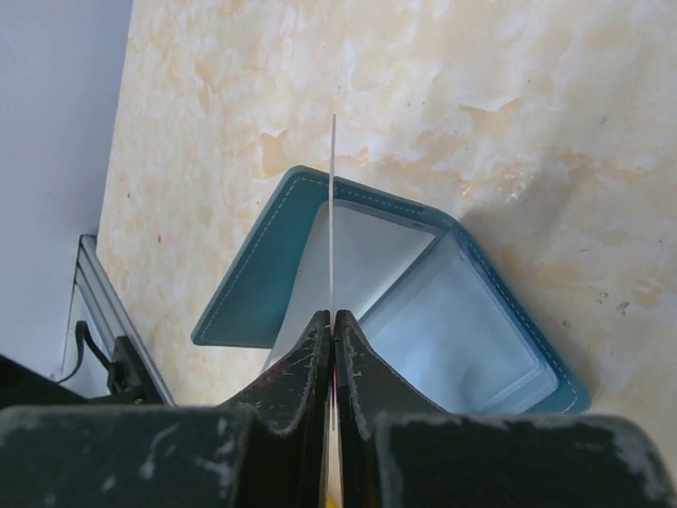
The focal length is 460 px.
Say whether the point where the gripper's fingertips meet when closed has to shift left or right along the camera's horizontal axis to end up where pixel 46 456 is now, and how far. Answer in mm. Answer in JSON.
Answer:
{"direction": "left", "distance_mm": 19}

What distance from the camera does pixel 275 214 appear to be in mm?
159

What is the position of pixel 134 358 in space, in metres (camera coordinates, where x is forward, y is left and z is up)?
(0.461, 0.204, -0.105)

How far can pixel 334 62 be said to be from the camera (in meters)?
0.247

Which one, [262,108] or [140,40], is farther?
[140,40]

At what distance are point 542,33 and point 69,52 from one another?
52.9 cm

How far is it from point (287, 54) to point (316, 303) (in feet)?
0.563

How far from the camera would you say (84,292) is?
605 millimetres

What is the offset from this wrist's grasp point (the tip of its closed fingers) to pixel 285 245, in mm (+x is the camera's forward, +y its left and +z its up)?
(21, 19, 25)

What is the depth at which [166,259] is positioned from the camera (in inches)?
16.38

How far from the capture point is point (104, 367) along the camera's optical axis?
1.715ft

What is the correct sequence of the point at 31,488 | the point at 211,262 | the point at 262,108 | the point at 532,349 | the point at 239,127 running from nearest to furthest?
the point at 31,488
the point at 532,349
the point at 262,108
the point at 239,127
the point at 211,262

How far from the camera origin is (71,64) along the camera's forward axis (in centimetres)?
51.6

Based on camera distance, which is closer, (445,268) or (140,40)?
(445,268)

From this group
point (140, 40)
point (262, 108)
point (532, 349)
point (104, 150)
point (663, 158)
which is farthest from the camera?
point (104, 150)

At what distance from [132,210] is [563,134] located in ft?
1.434

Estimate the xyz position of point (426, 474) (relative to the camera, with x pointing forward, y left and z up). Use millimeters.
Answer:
(30, -6, -15)

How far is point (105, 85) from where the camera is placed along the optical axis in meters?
0.547

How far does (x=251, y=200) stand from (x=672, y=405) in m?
0.251

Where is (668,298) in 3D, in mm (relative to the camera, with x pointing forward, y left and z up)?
(135, -100, -14)

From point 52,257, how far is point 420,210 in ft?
1.982

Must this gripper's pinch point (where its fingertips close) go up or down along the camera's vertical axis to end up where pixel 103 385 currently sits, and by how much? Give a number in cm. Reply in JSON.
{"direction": "down", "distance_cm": 13.0}

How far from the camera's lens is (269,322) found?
0.196m

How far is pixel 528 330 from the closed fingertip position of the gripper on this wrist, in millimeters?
71

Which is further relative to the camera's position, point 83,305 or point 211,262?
point 83,305

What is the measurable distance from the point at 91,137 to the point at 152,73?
0.182 m

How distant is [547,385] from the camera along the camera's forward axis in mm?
157
